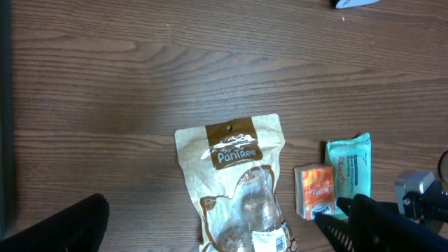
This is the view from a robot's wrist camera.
The horizontal offset in the image from the tool tip to the snack packet at pixel column 227, row 150 is 5 millimeters right.
The forward distance from the fingertips along the approach axis to the snack packet at pixel column 227, row 150 is 192 millimeters.
